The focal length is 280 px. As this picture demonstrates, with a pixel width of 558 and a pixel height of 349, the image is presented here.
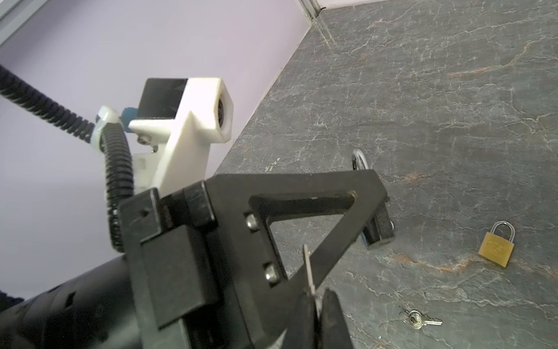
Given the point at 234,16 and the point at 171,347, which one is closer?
the point at 171,347

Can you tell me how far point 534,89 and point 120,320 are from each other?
0.444m

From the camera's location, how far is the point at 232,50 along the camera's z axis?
653 mm

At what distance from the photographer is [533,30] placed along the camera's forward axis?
332 mm

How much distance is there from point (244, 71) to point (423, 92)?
1.421ft

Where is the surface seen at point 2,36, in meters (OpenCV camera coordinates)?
(-0.386, -0.184, 0.434)

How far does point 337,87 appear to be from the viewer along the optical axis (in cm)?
52.7

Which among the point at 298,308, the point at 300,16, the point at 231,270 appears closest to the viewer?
the point at 298,308

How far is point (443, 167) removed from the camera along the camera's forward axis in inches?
13.12

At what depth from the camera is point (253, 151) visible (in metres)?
0.597

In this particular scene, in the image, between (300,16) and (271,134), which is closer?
(271,134)

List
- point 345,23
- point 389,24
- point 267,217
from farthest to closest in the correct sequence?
point 345,23 → point 389,24 → point 267,217

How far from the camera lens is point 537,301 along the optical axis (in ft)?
0.758

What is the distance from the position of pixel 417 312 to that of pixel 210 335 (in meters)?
0.257

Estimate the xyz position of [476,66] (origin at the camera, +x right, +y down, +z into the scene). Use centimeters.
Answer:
(28.8, -14.7, 36.2)

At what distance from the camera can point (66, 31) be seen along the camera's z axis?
1.594 ft

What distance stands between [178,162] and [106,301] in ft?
0.208

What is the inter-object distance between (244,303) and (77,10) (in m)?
0.574

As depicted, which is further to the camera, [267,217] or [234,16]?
[234,16]

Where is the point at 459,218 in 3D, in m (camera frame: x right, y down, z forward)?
(0.205, 0.046, 0.298)

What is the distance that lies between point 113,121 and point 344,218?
0.131 m

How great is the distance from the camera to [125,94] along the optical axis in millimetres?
556

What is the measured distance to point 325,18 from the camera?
2.228 ft
